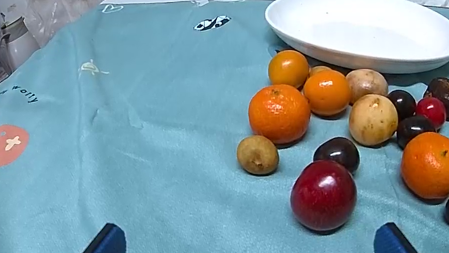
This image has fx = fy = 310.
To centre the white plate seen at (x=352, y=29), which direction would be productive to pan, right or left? right
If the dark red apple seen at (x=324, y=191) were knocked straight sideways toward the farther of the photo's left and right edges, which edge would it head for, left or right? left
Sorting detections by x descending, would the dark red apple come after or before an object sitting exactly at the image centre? before
